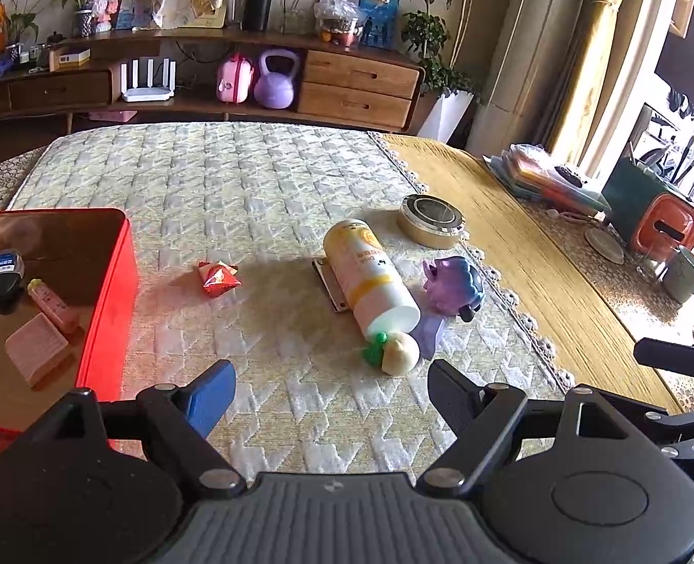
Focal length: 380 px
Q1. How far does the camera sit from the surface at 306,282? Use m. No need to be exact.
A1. The camera is 0.32 m from the surface at 306,282.

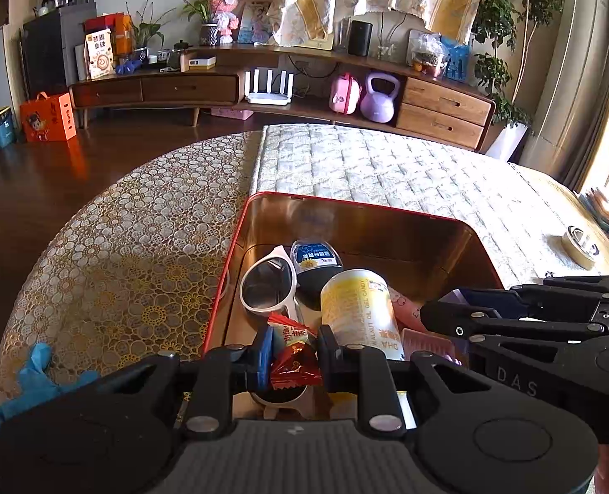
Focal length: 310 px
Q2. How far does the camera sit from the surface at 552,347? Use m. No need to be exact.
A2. The camera is 0.08 m from the surface at 552,347.

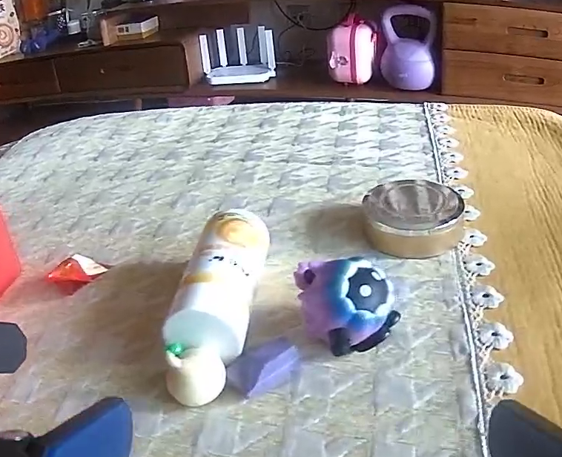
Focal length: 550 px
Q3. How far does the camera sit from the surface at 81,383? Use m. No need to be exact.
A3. The camera is 0.30 m from the surface at 81,383.

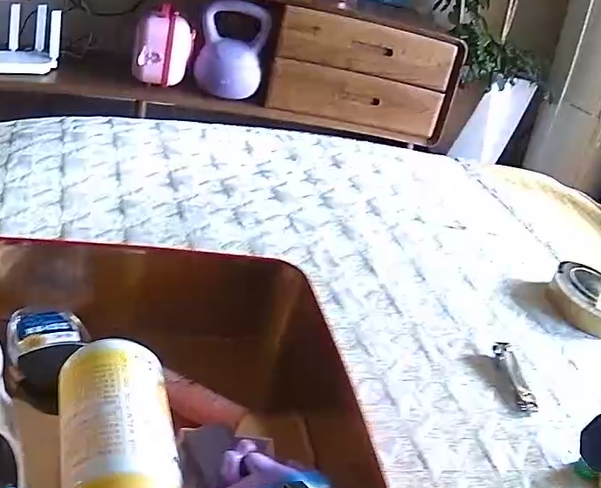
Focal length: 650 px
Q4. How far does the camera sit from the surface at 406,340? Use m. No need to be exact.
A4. The camera is 0.41 m from the surface at 406,340.

